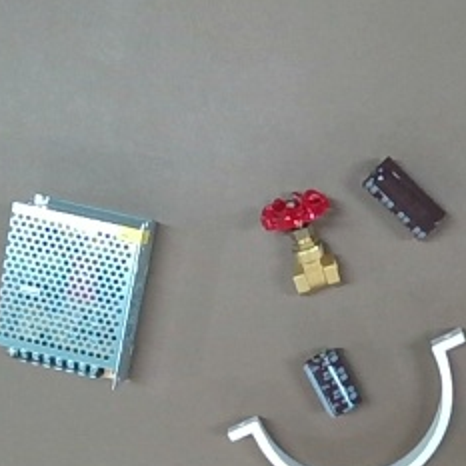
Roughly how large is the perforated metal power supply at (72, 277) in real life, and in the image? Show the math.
Physical size ≈ 12.7 cm
Endpoints: (55, 367), (86, 206)
Apparent size = sqrt((86 - 55)^2 + (367 - 206)^2) = 164 px
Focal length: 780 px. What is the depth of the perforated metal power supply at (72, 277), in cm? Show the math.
Distance = focal length * physical size / apparent size = 780 * 12.7 / 164 = 60.4 cm
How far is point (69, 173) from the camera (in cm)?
60.1
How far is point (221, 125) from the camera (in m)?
0.592
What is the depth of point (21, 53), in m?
0.589
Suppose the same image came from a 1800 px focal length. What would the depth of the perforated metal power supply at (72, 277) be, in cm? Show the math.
Distance = focal length * physical size / apparent size = 1800 * 12.7 / 164 = 139.4 cm
